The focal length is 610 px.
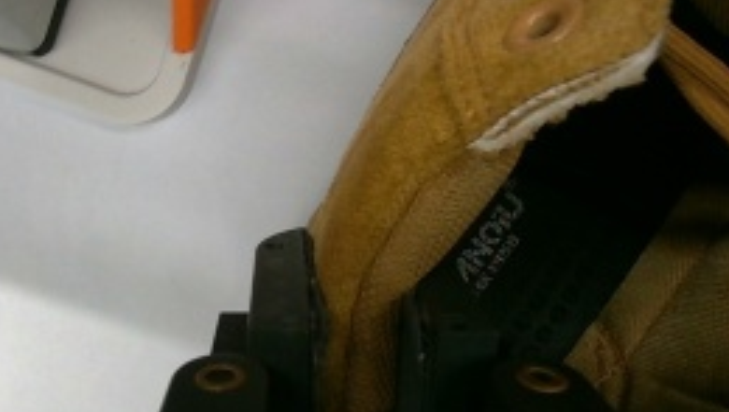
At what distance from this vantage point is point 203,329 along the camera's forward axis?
226mm

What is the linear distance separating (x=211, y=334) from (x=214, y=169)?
0.063 meters

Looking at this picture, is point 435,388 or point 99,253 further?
point 99,253

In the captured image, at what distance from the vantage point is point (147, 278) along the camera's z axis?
22.1 centimetres

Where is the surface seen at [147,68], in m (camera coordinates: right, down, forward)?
(-0.074, -0.047, 0.202)

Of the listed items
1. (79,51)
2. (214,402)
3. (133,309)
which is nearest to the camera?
(214,402)

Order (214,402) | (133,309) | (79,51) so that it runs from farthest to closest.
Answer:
(133,309), (79,51), (214,402)

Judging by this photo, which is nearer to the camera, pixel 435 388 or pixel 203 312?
pixel 435 388

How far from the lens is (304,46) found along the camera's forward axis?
8.44 inches

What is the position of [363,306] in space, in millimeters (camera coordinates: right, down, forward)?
(0, 15, 88)

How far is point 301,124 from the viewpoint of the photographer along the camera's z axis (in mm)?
218

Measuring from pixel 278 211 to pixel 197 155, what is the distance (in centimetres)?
3.6

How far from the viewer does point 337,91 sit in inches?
8.56

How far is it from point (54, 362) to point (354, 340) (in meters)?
0.184

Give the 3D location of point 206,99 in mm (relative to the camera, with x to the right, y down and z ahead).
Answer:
(-57, -38, 214)

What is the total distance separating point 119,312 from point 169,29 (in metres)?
0.106

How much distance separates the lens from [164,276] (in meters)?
0.222

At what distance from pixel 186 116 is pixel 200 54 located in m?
0.022

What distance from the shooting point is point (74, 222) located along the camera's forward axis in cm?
21.6

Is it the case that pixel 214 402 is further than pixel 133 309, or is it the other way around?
pixel 133 309

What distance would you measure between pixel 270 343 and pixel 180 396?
0.047 ft

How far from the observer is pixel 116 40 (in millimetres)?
200

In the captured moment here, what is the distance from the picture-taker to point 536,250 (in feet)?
0.613
